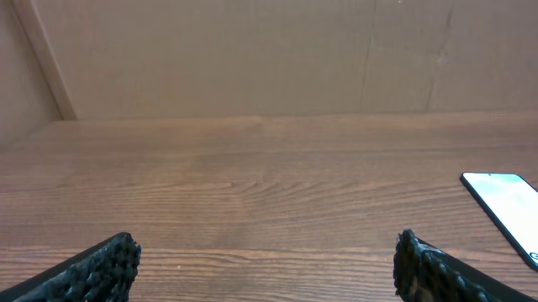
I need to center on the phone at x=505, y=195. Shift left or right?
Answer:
right
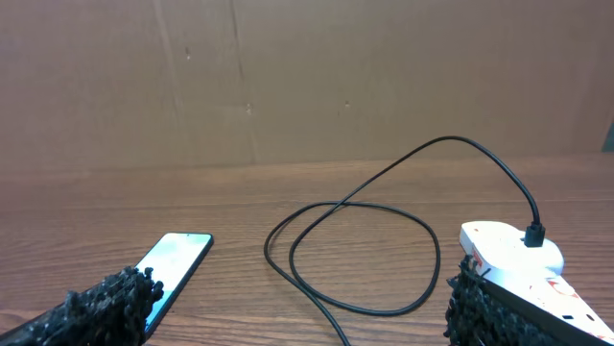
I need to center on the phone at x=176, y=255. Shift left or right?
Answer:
left
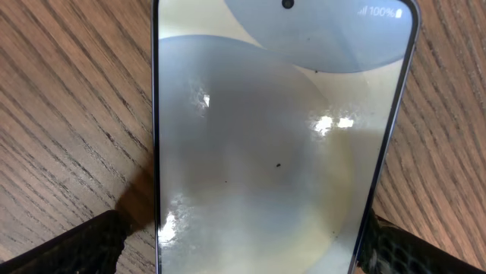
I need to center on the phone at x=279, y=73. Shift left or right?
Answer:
right
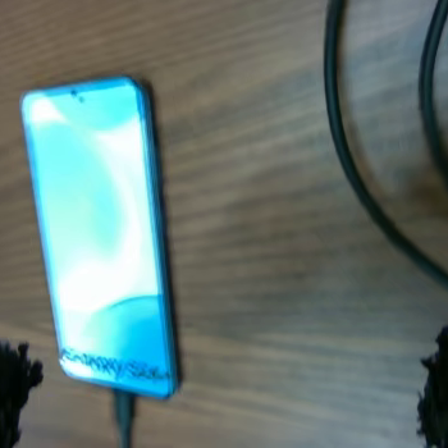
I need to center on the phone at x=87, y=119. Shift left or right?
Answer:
left
